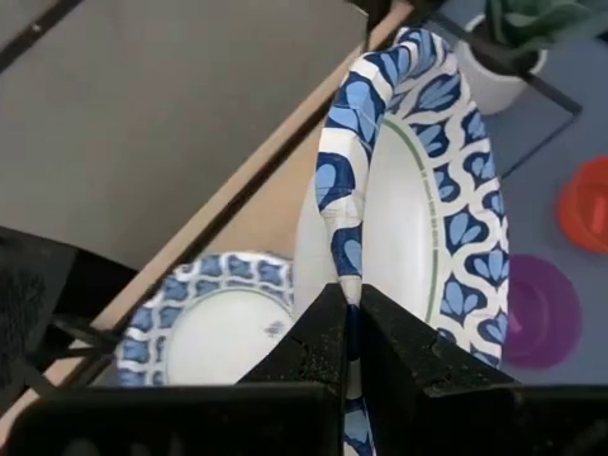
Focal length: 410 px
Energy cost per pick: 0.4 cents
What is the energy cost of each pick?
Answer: 0.4 cents
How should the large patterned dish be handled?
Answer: Grip it gently but firmly by the rim and move it slowly, since it may be breakable.
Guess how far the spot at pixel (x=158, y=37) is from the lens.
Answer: roughly 5.7 feet
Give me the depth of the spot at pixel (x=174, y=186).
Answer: roughly 5.0 feet
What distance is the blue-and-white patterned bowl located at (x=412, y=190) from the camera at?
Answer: roughly 0.6 feet
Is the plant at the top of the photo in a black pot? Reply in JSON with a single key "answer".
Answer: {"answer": "no"}
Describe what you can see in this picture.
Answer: A black gripper reaches in from the bottom edge and is at the rim of a large white dish with a blue floral pattern. A second blue-and-white dish sits on a light wooden surface beside it. On the right there are a purple round item, a red-orange one, and a white pot with a green plant.
